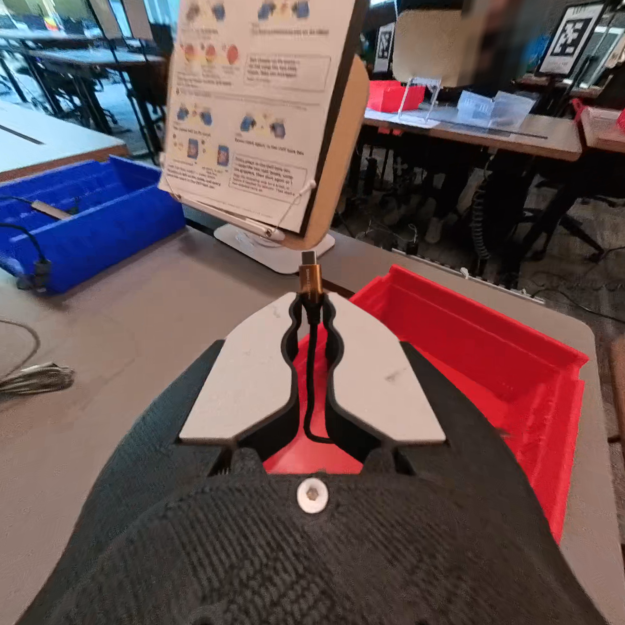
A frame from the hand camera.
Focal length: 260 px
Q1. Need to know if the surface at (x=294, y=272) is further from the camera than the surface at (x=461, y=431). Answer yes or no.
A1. yes

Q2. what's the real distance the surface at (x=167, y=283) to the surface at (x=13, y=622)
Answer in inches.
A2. approx. 15.0 inches

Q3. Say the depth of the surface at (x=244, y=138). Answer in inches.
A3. approx. 14.9 inches

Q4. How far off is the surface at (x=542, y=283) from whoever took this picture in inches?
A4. approx. 62.2 inches

